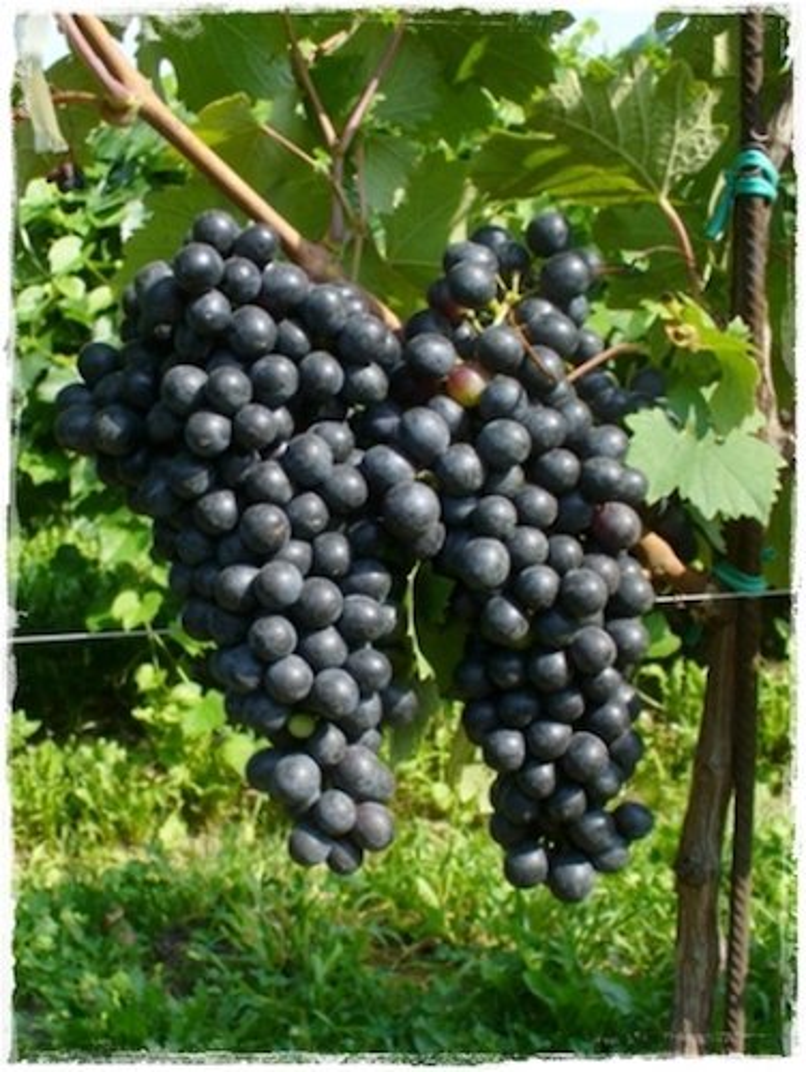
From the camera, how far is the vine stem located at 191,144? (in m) 0.935 m.
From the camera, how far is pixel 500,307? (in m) 0.921 m.
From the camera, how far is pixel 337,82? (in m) 1.081 m.
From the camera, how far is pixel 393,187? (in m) 1.067 m.
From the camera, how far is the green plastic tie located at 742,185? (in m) 0.956 m.
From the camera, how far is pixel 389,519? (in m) 0.877 m.
